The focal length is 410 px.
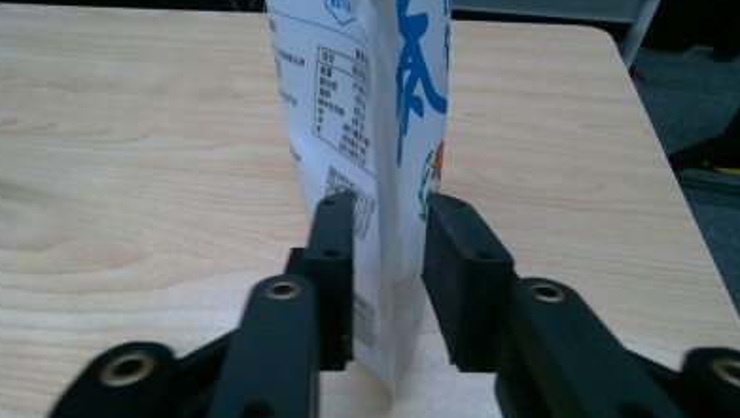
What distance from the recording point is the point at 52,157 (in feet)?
0.89

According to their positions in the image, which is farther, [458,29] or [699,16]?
[699,16]

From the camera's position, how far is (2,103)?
12.99 inches

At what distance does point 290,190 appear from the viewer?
0.24 meters

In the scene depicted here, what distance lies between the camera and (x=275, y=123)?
293 mm

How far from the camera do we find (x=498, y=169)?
0.25 meters

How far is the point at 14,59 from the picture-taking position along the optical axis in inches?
15.31

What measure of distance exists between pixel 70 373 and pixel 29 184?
15.4 cm

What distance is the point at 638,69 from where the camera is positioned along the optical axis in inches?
60.24

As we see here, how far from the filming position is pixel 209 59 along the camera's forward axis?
1.219 feet

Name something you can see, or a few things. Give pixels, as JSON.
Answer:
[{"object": "pouch", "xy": [373, 101]}]

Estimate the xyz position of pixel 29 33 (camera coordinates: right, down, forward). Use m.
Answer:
(-0.373, -0.193, 0.437)

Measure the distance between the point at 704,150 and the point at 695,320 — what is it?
3.756 ft

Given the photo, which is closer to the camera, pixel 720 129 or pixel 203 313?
pixel 203 313

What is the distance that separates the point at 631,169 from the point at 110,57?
0.44m

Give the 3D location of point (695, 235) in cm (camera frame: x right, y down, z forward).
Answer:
(16.2, 1.3, 20.8)

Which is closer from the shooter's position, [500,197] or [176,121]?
[500,197]

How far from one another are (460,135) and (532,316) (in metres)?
0.22
